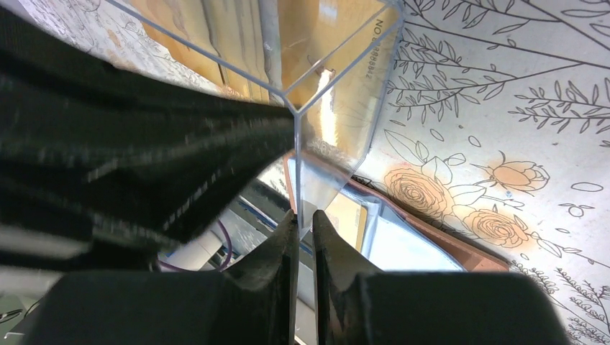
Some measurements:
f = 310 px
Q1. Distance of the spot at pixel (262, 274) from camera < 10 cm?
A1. yep

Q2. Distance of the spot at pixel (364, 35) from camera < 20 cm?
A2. yep

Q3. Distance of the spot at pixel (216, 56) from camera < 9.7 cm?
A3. nope

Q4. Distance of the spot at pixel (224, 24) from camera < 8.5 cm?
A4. nope

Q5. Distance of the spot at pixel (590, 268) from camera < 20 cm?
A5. yep

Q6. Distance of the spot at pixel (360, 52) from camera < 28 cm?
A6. yep

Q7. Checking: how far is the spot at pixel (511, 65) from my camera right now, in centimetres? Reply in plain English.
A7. The spot at pixel (511, 65) has a depth from the camera of 9.8 cm.

